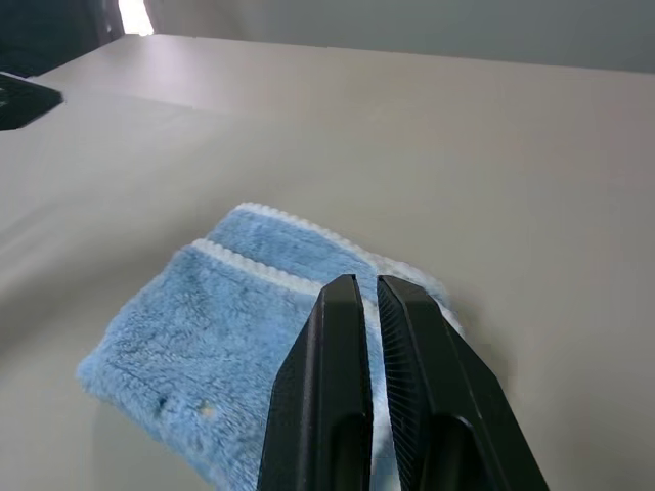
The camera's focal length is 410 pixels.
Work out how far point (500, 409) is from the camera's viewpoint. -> About 6.1 centimetres from the camera.
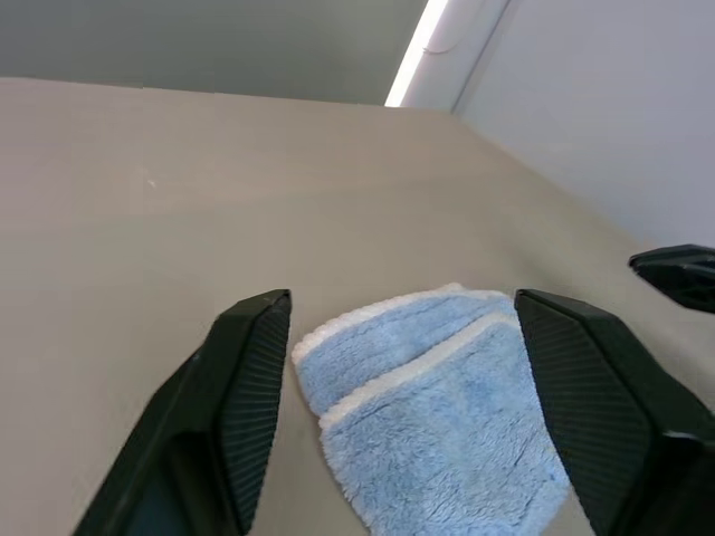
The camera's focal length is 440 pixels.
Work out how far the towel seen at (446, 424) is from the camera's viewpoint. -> About 22.2 centimetres from the camera.
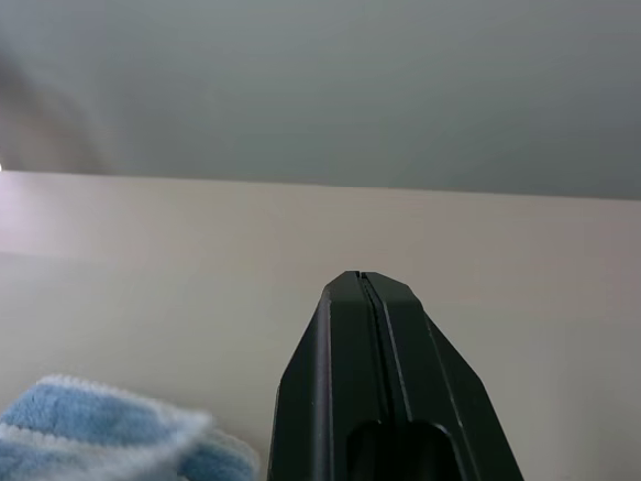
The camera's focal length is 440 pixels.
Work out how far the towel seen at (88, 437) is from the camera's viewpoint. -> About 19.2 centimetres from the camera.
